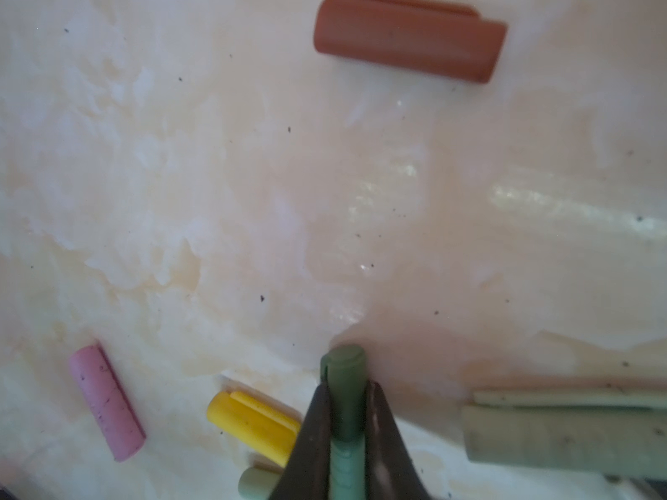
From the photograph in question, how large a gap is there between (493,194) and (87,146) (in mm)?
156

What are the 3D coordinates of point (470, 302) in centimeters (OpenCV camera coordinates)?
(3.9, 1.4, 7.9)

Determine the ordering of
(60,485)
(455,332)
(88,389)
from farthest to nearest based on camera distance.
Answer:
(60,485) > (88,389) > (455,332)

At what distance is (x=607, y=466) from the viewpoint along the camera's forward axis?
0.067m

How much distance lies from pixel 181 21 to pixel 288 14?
0.039 meters

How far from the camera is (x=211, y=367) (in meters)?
0.128

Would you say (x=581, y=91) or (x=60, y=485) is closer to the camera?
(x=581, y=91)

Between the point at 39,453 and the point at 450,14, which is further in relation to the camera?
the point at 39,453

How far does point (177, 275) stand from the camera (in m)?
0.121

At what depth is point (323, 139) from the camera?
83 mm

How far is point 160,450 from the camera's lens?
0.161 m

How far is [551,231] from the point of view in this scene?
0.219ft

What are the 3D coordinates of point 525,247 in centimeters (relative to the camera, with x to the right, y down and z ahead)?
(4.9, -0.1, 7.0)

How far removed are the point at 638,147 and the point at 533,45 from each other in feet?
0.101

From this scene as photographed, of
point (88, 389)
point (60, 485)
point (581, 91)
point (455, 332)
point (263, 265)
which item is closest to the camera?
point (581, 91)

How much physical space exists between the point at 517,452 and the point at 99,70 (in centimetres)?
18.3

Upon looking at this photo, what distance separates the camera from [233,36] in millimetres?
85

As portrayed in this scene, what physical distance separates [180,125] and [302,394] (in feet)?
0.340

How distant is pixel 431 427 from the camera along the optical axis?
0.094m

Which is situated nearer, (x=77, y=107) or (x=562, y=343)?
(x=562, y=343)

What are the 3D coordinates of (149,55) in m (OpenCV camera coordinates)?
(-0.064, -0.064, 0.099)

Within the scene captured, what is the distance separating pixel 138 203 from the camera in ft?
0.391
